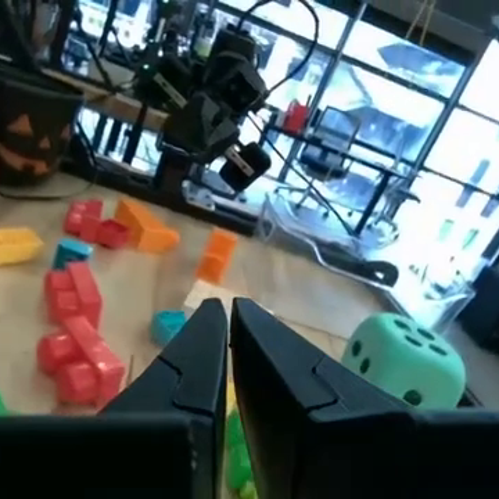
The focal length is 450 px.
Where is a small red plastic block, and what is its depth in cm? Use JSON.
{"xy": [76, 376], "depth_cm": 29.5}
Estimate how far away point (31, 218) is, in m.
0.535
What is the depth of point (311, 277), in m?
0.700
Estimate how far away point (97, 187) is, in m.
0.719
